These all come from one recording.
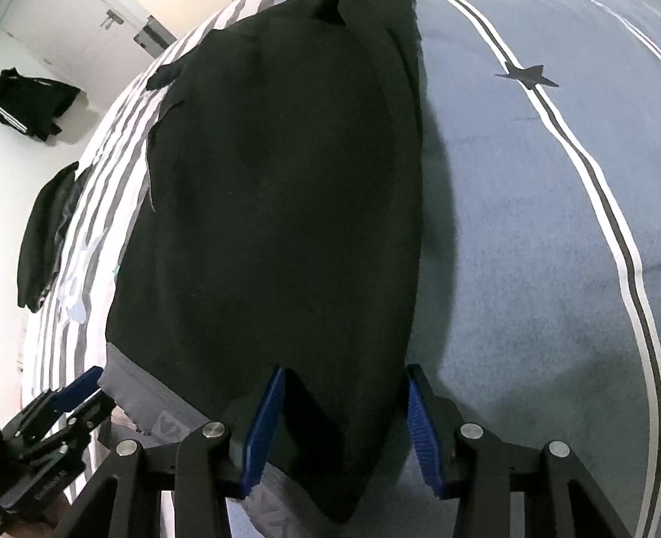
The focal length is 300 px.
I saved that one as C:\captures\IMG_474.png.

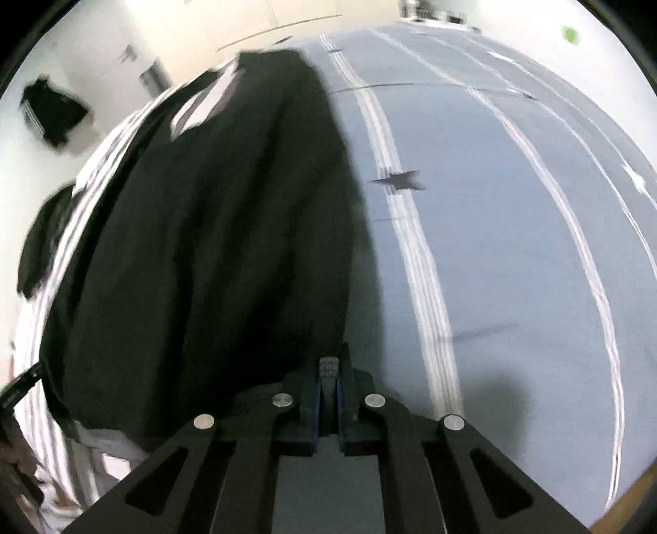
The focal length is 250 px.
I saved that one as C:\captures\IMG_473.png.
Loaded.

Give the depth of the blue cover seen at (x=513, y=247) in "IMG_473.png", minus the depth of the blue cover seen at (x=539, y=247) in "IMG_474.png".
1.8 inches
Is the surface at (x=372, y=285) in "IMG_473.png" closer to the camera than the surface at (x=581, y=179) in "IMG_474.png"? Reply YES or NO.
NO
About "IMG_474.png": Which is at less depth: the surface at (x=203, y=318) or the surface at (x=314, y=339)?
the surface at (x=314, y=339)
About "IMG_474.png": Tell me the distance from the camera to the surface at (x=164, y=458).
2.5 inches
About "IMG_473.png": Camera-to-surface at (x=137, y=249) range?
7.9 inches
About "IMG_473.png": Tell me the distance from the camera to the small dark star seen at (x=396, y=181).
7.5 inches
